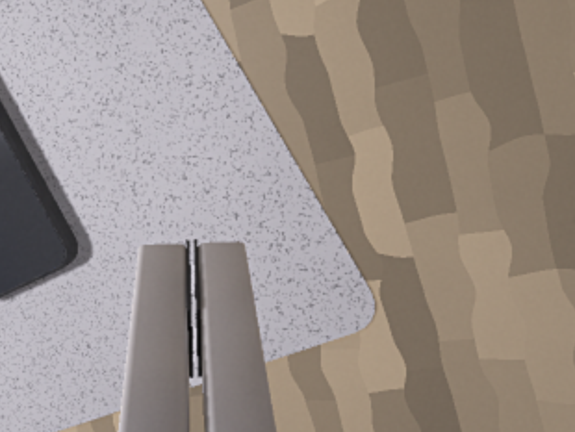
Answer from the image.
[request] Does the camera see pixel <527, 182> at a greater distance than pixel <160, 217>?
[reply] no
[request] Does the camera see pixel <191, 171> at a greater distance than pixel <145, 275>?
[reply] yes
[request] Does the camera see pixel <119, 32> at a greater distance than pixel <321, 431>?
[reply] no
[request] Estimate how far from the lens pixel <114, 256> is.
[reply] roughly 7.6 inches
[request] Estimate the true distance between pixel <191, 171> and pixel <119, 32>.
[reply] roughly 2.3 inches
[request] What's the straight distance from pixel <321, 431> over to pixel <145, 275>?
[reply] roughly 5.7 inches
